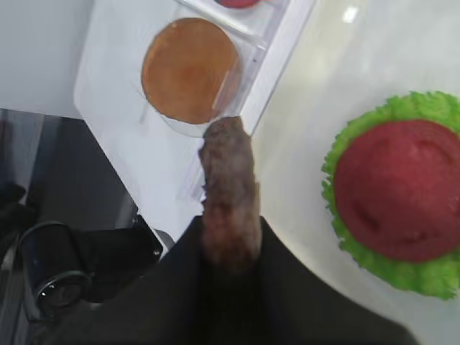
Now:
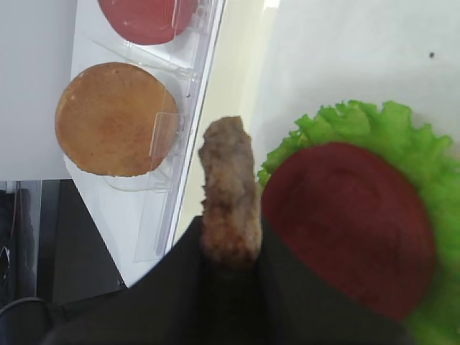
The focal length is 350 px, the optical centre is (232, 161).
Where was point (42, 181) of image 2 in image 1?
[45, 116]
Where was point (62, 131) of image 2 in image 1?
[148, 74]
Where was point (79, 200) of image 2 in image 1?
[86, 141]
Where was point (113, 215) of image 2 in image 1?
[136, 159]
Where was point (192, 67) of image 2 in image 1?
[261, 35]
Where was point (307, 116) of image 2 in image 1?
[397, 97]
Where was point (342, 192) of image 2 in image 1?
[420, 158]
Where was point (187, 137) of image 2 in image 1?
[244, 97]
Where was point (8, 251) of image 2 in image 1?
out of view
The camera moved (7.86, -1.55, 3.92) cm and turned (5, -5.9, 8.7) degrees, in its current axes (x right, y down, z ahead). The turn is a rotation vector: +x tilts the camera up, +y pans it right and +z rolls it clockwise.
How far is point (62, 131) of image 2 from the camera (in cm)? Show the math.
Match in image 1: (148, 74)
Lens distortion: small
Corrected for the turn = (148, 74) rotated by (-5, 5.9, -8.7) degrees = (177, 118)
Parallax in x = 177 - 62 = 115 px
Pixels from centre = 177 - 232 = -55 px
Depth = (focal length * move right - pixels from centre * move ahead) / parallax = (350 * 7.86 - (-55) * 3.92) / 115 = (2751 - (-215.6)) / 115 = 2966.6 / 115 = 25.8 cm
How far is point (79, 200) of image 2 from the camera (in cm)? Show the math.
Match in image 1: (86, 141)
Lens distortion: small
Corrected for the turn = (86, 141) rotated by (-5, 5.9, -8.7) degrees = (127, 191)
Parallax in x = 127 - 79 = 48 px
Pixels from centre = 127 - 232 = -105 px
Depth = (focal length * move right - pixels from centre * move ahead) / parallax = (350 * 7.86 - (-105) * 3.92) / 48 = (2751 - (-411.6)) / 48 = 3162.6 / 48 = 65.9 cm
